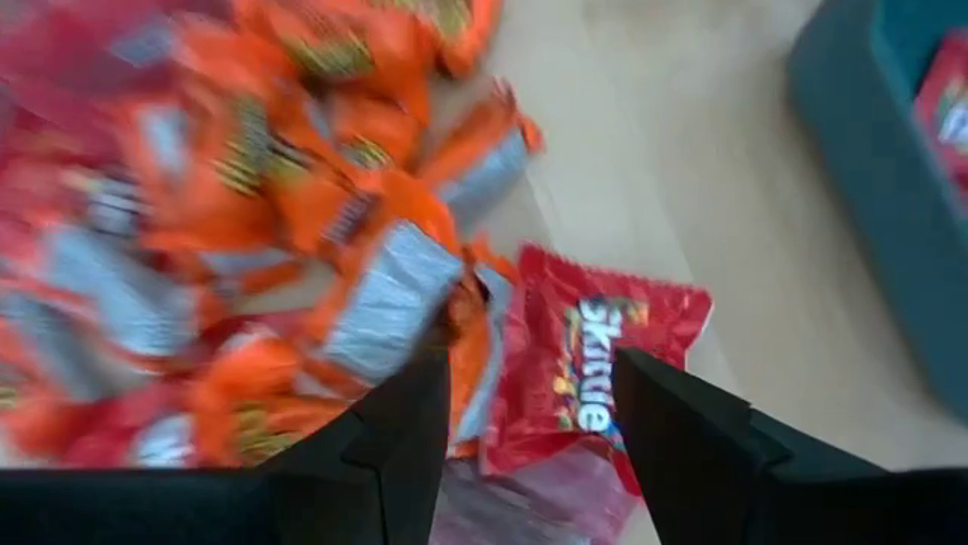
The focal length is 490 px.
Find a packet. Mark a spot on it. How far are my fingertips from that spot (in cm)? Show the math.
Where the fingertips would meet: at (535, 359), depth ≈ 10.9 cm
Packet: at (475, 165), depth ≈ 16.8 cm
Forward = object depth - fingertip depth = 16.8 - 10.9 = 5.9 cm
Right of the fingertips ≈ -1.5 cm
Down from the fingertips ≈ -5.6 cm
Straight-line distance = sqrt(forward^2 + right^2 + down^2) = sqrt(5.9^2 + (-1.5)^2 + (-5.6)^2) = 8.3 cm
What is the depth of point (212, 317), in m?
0.166
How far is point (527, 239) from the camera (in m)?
0.189
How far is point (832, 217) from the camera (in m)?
0.196
